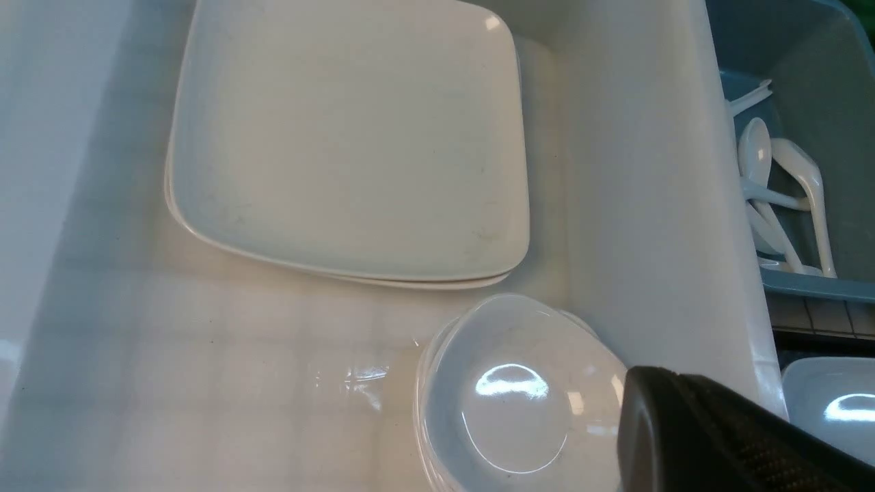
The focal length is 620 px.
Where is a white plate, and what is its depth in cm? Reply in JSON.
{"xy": [347, 152], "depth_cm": 42.7}
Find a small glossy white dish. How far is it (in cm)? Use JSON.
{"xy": [828, 381], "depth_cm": 49.6}
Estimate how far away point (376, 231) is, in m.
0.409
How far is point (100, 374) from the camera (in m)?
0.342
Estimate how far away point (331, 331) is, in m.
0.391
